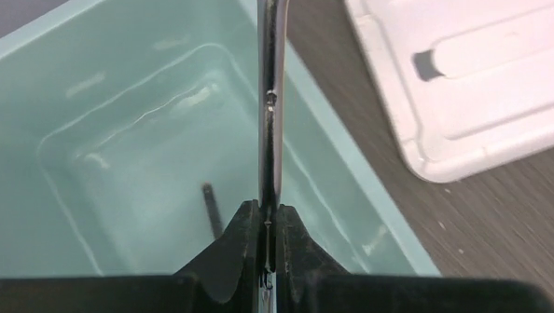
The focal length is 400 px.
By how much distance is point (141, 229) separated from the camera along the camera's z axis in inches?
13.84

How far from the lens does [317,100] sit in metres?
0.231

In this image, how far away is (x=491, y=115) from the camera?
14.85 inches

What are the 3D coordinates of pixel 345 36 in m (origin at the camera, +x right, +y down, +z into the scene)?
(0.066, -0.115, 0.391)

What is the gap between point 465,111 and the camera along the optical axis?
37.8cm

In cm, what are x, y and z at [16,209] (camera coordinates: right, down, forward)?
(-17.1, 3.5, 25.9)

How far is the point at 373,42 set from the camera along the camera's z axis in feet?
1.264

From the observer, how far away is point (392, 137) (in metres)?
0.377

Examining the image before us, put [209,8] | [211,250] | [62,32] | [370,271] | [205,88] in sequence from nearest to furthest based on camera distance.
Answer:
[211,250], [62,32], [209,8], [370,271], [205,88]

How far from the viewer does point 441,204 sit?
36.8 centimetres

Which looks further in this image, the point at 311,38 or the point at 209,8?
the point at 311,38

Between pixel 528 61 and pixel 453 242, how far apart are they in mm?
190

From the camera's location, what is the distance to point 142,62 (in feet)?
1.024

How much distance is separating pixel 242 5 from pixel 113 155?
0.195 metres

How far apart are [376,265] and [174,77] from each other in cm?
22.8

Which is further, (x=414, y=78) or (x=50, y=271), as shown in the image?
(x=414, y=78)

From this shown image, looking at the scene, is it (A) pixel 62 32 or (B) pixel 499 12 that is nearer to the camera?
(A) pixel 62 32

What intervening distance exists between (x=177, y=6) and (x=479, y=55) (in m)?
0.285

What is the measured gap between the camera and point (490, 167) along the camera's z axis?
365mm

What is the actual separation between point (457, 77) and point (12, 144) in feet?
1.249

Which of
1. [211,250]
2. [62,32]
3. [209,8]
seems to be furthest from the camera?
[209,8]

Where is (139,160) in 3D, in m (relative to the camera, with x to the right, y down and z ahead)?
(-0.124, 0.004, 0.361)

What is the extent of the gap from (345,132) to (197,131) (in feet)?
0.583
